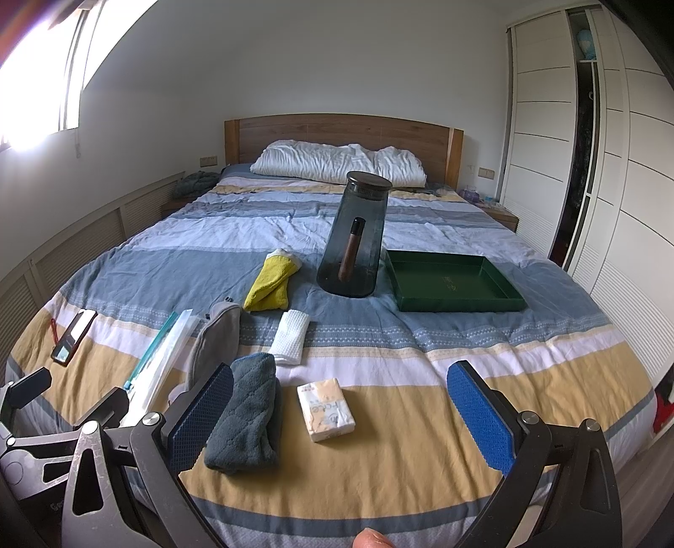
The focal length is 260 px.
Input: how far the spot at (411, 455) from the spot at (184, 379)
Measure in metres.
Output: 0.323 m
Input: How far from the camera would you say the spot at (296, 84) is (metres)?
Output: 1.483 m
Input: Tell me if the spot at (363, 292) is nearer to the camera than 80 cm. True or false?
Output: true
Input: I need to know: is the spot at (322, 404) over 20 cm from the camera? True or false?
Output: true
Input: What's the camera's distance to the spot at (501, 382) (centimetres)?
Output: 34.2 cm
